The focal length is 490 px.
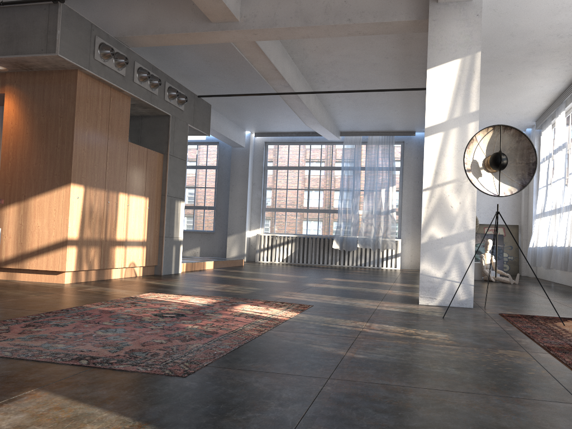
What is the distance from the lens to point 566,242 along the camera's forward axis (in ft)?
30.0

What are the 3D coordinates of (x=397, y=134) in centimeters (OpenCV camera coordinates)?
(261, -263, 1431)

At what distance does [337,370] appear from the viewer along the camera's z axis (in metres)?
2.51

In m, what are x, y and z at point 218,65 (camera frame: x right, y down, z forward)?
(-1.70, -3.06, 9.48)

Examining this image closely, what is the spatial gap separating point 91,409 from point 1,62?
5896 mm

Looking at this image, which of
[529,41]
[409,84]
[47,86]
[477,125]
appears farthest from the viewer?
[409,84]

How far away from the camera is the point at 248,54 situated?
7588 mm

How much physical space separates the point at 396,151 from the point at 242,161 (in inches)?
184

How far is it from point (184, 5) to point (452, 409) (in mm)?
6301

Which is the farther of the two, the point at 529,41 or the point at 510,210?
the point at 510,210

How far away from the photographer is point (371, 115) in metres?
12.6

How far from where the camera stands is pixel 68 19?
5.92m

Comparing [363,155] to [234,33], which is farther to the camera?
[363,155]

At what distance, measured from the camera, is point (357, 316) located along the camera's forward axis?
14.6 feet

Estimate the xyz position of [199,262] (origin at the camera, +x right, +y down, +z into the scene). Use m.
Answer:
(-2.19, 0.76, 10.07)

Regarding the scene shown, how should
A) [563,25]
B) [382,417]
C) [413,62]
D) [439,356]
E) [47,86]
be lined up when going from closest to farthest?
1. [382,417]
2. [439,356]
3. [47,86]
4. [563,25]
5. [413,62]

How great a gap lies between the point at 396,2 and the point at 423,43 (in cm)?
225

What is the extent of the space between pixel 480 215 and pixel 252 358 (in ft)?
40.9

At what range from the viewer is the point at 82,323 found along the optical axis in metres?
3.46

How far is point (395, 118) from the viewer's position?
12871mm

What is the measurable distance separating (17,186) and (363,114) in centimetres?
840

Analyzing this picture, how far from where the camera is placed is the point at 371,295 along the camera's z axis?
6.41 meters
